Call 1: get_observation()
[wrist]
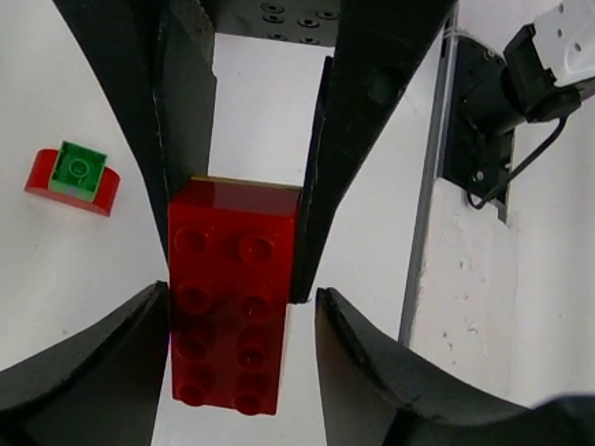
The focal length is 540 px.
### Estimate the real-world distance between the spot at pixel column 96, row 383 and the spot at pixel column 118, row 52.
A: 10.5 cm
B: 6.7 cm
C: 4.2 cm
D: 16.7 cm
B

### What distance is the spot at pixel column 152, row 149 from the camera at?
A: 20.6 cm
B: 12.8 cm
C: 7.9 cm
B

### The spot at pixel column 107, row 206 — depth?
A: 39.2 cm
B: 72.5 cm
A

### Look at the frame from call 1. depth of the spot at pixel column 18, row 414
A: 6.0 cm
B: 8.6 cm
A

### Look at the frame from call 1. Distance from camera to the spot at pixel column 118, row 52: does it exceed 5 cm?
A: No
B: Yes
B

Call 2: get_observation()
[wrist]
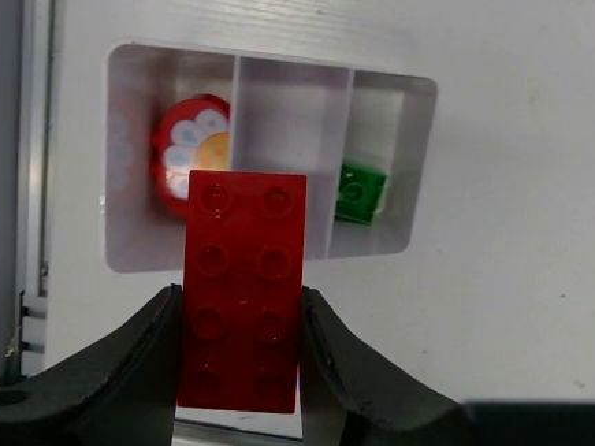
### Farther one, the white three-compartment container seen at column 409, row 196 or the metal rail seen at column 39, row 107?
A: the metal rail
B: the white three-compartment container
A

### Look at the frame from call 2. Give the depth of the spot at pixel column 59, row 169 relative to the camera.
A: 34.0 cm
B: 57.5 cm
A

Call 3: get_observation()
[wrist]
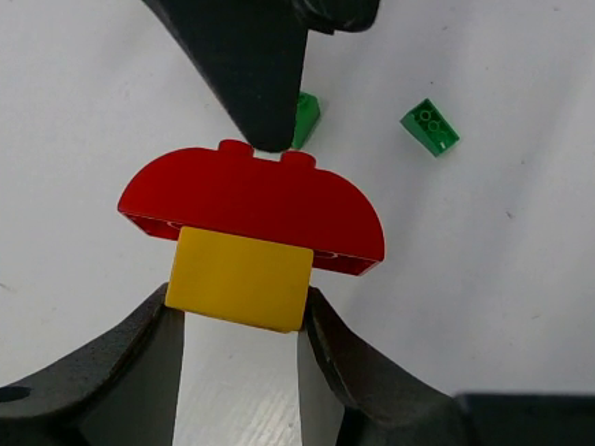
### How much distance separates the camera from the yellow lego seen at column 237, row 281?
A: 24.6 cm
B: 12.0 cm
B

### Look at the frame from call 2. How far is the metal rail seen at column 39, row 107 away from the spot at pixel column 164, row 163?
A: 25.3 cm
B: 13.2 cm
B

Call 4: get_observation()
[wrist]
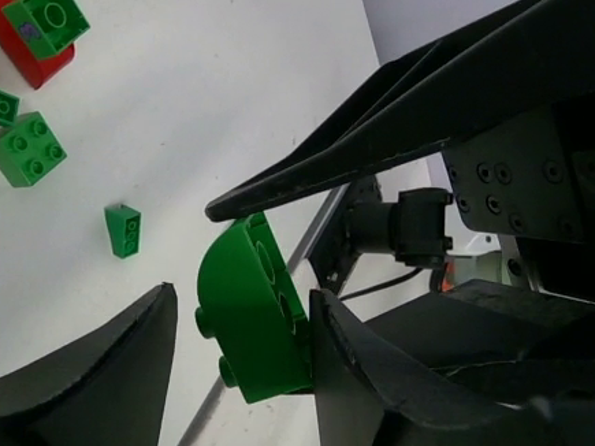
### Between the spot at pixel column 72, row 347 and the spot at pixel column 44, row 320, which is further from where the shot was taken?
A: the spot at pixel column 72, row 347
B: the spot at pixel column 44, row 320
B

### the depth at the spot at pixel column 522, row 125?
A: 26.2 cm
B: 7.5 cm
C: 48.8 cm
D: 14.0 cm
D

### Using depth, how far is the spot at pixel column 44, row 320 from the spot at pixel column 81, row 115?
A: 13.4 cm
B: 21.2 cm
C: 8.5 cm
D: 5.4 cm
A

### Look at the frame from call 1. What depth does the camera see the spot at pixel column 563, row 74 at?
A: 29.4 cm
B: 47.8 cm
B

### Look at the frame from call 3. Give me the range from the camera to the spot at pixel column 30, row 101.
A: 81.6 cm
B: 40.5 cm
B

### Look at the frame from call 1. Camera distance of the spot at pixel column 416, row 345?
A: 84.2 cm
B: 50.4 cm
B

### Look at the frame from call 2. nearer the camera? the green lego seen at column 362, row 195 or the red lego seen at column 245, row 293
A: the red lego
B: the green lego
A

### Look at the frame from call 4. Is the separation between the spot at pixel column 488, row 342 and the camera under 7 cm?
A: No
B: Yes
A

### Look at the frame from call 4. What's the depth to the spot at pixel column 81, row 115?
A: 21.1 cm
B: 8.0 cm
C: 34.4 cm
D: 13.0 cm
C

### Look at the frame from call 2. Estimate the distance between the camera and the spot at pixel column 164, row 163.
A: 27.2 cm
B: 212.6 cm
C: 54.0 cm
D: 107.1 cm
A

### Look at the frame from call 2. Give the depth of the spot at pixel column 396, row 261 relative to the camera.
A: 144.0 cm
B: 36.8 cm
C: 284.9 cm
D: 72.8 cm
B

